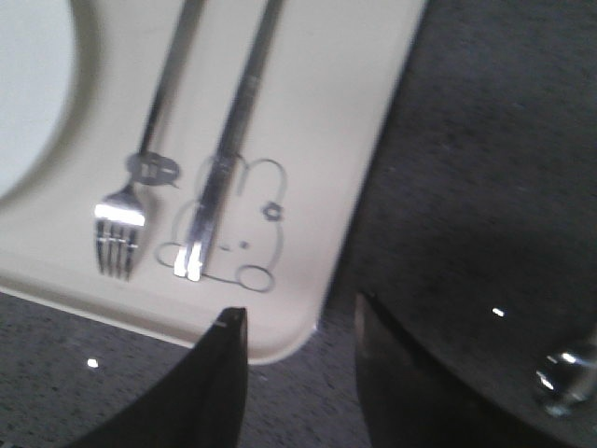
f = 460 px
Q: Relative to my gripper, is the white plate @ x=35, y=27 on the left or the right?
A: Left, that's it.
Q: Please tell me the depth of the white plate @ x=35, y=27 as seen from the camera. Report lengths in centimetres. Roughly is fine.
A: 26 cm, roughly.
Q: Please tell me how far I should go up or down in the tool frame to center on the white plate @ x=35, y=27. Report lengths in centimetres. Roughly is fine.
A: Nudge it 8 cm up.
